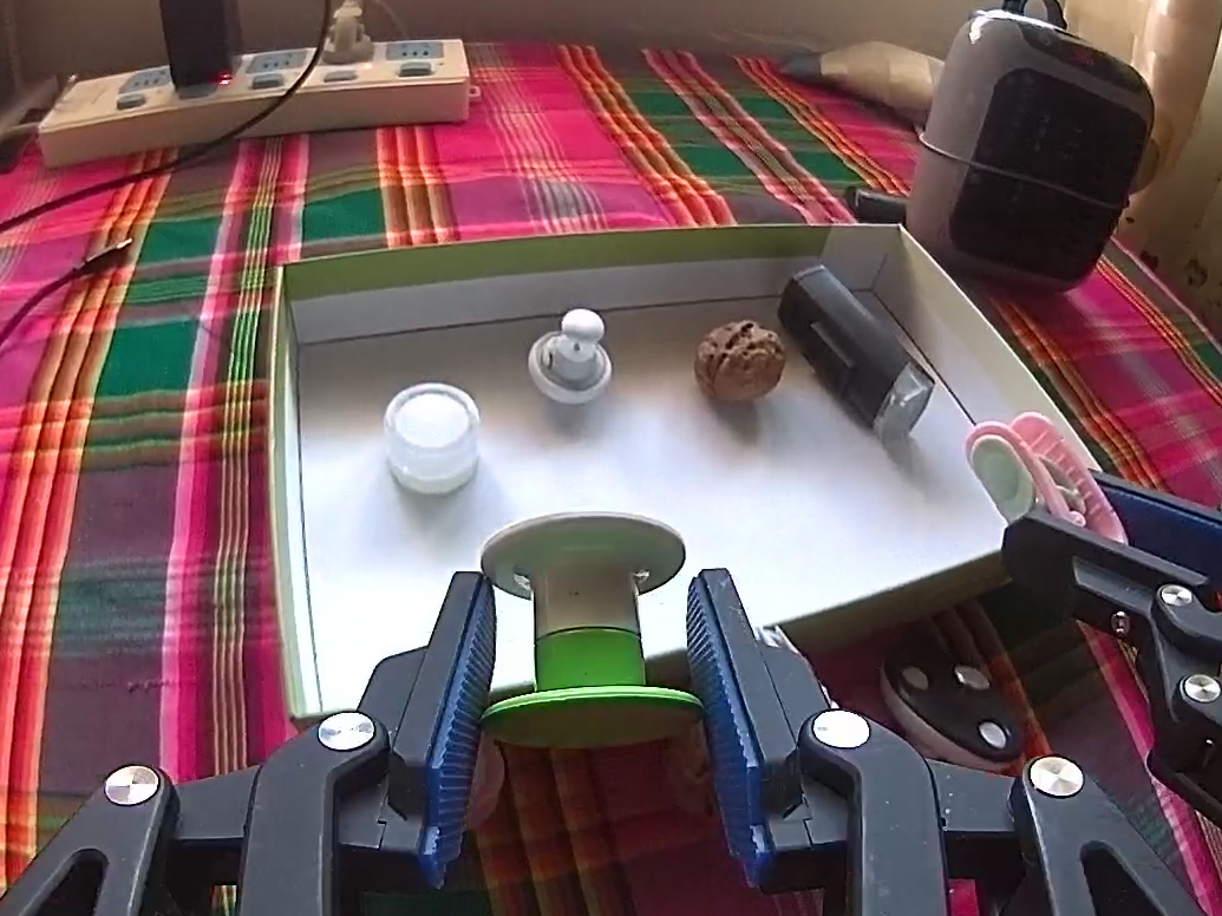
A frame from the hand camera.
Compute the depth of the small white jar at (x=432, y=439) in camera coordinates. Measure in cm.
Approximately 19.3cm.
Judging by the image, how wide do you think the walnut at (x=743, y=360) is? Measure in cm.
Approximately 2.9cm.
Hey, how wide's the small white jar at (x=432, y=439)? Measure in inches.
Approximately 1.0in.
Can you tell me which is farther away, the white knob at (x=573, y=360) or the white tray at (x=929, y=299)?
The white tray.
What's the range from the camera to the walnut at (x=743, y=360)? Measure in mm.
Approximately 224mm.
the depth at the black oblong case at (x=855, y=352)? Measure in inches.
Approximately 9.2in.
